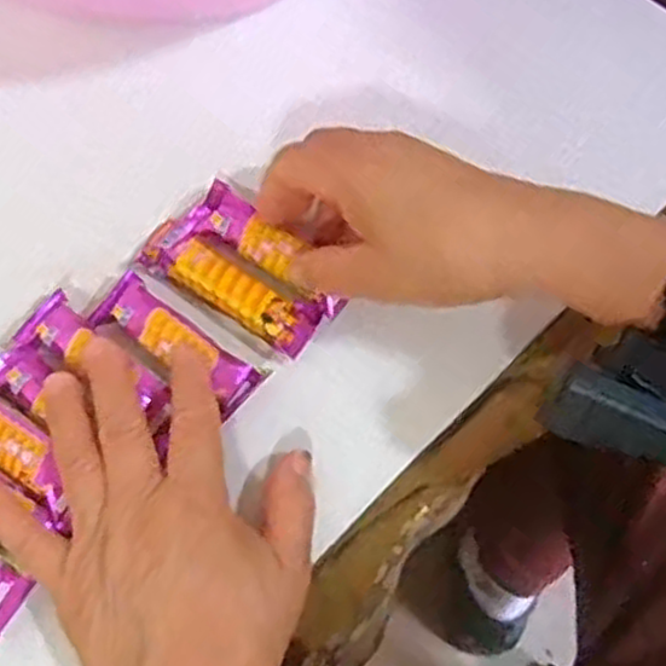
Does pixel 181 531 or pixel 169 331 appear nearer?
pixel 181 531

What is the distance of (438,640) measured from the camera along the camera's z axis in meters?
0.873

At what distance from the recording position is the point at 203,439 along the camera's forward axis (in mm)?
361

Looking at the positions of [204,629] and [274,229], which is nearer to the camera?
[204,629]

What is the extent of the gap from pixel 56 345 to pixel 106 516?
9.2 cm

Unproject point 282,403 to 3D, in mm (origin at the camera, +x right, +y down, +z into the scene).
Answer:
(-24, 32, 404)

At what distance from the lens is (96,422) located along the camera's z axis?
14.29 inches

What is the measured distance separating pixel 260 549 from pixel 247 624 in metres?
0.030

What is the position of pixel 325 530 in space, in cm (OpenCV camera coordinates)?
(-0.4, 8.5, 38.7)

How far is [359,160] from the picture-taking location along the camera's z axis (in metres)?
0.375

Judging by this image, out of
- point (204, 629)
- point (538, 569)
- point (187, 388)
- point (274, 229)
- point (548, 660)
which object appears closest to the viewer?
point (204, 629)

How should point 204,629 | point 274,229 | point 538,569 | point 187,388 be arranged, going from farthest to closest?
1. point 538,569
2. point 274,229
3. point 187,388
4. point 204,629

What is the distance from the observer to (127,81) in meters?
0.477

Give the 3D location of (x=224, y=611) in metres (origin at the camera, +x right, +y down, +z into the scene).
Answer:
(-0.042, 0.105, 0.334)

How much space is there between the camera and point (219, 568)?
13.43 inches

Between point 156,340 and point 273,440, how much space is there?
0.070 m

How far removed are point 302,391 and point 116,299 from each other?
97mm

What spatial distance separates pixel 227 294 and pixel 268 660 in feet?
0.525

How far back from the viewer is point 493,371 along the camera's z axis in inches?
16.35

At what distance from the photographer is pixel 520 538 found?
0.762m

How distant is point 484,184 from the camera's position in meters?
0.364

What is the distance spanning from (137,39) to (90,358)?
0.201 metres

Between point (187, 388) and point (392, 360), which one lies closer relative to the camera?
point (187, 388)
